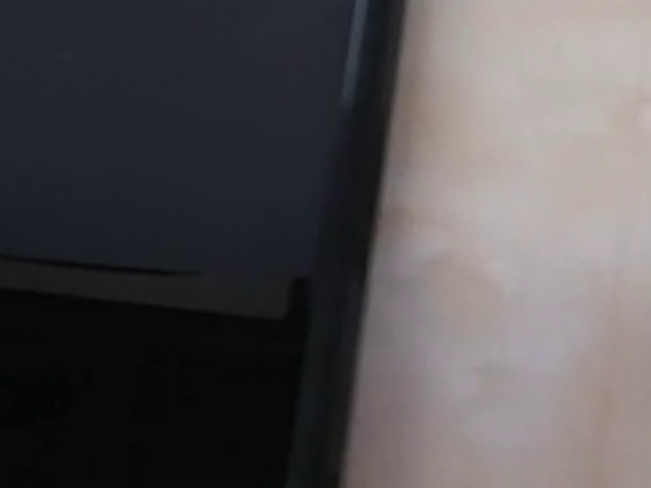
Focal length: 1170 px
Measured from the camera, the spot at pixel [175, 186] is 4 in away.
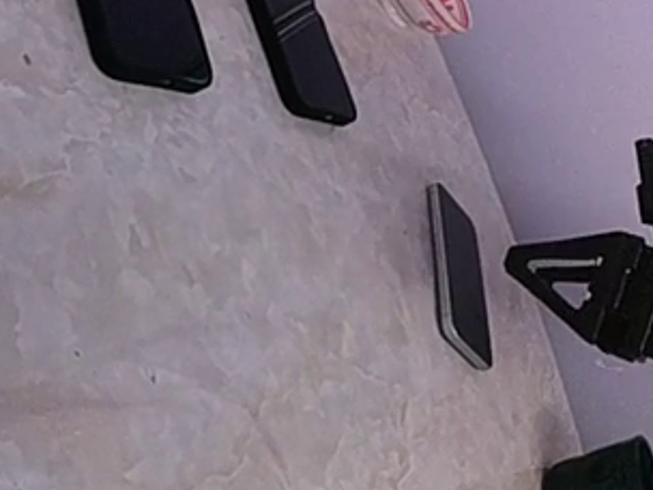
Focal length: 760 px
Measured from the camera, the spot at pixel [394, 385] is 18 in away.
